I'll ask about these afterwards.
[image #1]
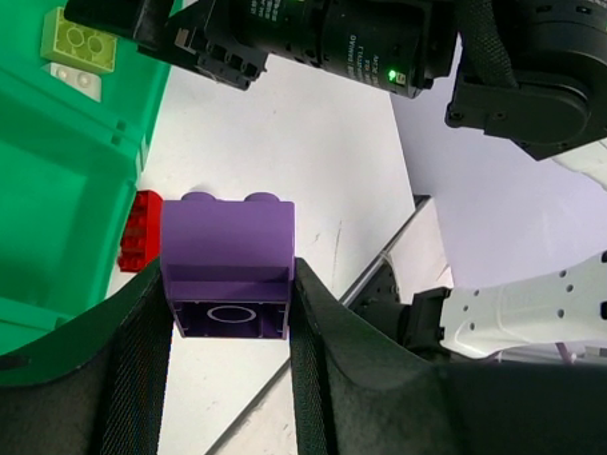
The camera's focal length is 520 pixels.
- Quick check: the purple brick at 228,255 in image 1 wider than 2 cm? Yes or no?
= yes
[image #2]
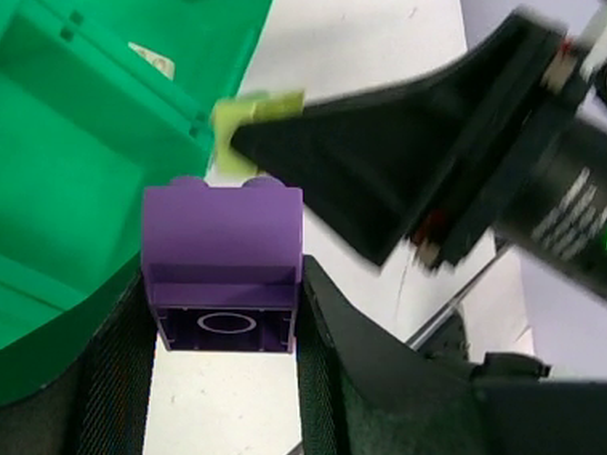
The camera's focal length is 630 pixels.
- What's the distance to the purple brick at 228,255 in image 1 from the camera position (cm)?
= 12.0
